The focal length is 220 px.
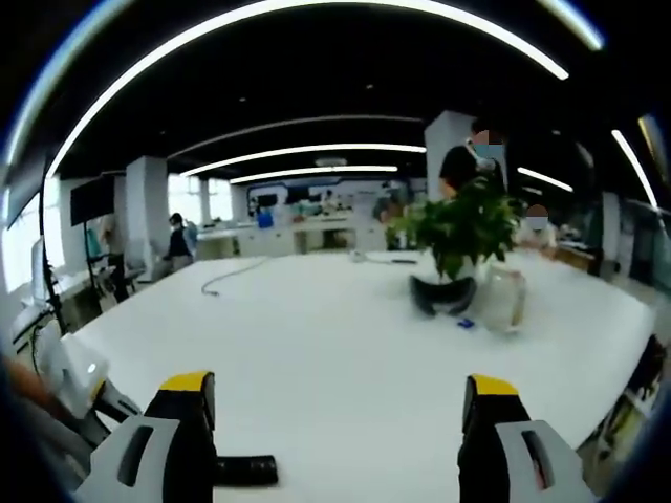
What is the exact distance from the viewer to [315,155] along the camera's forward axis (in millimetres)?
4635

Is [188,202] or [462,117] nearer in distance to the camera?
[462,117]

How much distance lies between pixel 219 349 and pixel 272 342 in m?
0.115

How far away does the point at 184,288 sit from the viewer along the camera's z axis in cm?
74.3

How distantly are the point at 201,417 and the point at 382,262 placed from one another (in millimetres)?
955

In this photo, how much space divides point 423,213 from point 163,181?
473.5 centimetres

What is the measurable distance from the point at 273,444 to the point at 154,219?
14.405 feet

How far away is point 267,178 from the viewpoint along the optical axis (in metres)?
4.902

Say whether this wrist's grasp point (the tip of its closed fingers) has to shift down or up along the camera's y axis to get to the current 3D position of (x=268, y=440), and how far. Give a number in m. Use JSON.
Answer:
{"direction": "down", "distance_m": 0.156}

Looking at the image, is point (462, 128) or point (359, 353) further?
point (462, 128)

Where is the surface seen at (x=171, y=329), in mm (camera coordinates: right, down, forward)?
(-437, 158, 446)

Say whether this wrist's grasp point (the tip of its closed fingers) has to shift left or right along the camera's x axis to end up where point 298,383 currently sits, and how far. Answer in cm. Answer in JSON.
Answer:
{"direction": "left", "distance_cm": 7.4}

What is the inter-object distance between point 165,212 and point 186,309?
4121mm

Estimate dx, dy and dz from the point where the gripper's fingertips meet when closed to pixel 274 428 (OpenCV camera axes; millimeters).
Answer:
(-94, 150, 97)

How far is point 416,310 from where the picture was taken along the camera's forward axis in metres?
0.525

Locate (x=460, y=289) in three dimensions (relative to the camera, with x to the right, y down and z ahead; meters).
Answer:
(0.296, 0.049, 0.476)

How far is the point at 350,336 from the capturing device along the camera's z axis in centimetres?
43.9

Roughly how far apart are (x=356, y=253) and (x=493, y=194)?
68.1cm

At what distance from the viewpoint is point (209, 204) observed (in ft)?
14.648

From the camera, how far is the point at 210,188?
14.680ft

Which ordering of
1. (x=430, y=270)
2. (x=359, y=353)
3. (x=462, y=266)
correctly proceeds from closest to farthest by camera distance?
1. (x=359, y=353)
2. (x=462, y=266)
3. (x=430, y=270)

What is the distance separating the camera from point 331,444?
0.204 meters

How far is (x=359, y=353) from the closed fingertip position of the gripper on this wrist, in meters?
0.274

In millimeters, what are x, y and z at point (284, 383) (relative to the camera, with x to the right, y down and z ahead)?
(-85, 180, 312)

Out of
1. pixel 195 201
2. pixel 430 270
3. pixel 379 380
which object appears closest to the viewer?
pixel 379 380

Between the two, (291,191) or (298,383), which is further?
(291,191)

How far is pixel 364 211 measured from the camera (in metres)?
3.478
